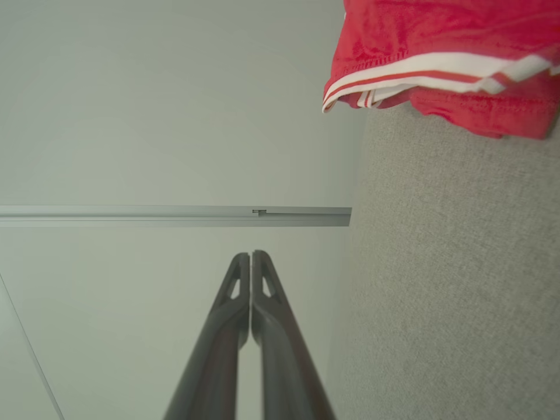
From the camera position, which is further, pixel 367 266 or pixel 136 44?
pixel 136 44

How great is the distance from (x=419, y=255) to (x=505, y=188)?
87 mm

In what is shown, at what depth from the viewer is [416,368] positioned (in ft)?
0.76

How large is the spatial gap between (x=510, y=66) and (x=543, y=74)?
2.7 centimetres

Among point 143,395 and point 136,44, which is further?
point 143,395

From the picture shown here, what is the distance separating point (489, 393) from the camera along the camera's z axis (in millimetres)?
165

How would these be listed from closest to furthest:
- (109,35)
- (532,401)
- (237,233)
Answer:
1. (532,401)
2. (109,35)
3. (237,233)

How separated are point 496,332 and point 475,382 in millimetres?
37

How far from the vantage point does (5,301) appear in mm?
757

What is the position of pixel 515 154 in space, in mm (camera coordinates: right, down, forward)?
(121, -28, 163)

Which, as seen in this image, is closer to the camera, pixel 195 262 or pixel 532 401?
pixel 532 401

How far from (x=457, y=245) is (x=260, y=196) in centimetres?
55.2

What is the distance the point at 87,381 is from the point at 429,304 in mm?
1187

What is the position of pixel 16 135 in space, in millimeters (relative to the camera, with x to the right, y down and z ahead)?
(-614, -178, 603)

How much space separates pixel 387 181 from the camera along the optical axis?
1.010 feet

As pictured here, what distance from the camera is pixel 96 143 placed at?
0.63 m

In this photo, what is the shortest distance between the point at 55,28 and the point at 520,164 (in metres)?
0.78

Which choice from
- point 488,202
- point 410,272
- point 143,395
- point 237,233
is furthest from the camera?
point 143,395

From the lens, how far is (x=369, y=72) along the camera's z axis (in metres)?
0.21

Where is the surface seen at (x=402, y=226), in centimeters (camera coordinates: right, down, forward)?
(10.6, 1.5, 26.8)

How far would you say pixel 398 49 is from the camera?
0.19 m

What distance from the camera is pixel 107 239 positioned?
0.73 m

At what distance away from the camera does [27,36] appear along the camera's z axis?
1.778ft
